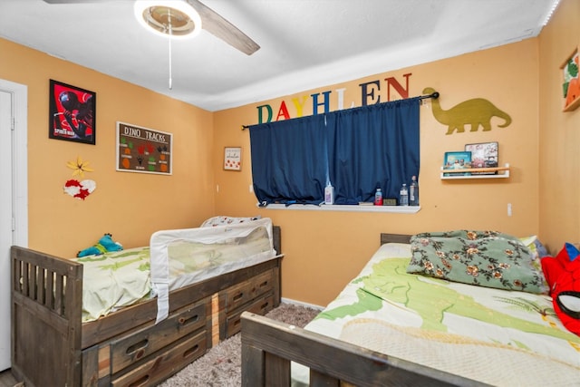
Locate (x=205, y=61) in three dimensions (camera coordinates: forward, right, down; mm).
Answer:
(2357, -772, -1205)

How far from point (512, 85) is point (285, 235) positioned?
2428mm

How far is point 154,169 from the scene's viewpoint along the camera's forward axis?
9.55 feet

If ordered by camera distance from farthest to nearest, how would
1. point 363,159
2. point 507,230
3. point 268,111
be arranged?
point 268,111, point 363,159, point 507,230

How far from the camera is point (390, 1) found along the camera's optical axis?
1.64m

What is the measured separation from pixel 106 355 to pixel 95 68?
7.93 ft

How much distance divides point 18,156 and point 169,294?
1594mm

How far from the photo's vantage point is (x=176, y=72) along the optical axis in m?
2.55

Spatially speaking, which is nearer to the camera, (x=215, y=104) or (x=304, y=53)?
(x=304, y=53)

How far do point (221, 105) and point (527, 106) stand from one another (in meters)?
3.14

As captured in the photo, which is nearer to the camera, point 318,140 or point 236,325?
point 236,325

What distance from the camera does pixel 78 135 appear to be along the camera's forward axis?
2309mm

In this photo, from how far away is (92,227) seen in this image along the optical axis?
2.40 metres

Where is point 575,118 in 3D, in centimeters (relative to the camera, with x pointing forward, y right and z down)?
(142, 156, -41)

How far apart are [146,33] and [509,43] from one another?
2.77 m

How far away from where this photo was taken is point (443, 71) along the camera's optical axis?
225cm

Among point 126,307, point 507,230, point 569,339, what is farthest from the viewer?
point 507,230

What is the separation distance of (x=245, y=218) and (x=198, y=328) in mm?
1260

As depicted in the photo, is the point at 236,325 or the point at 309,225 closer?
the point at 236,325

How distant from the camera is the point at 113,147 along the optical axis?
2.56 meters

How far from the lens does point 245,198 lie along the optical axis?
10.9 ft

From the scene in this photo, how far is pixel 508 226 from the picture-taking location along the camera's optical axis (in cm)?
202

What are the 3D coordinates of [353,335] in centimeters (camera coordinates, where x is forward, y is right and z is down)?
(92, 23, 51)
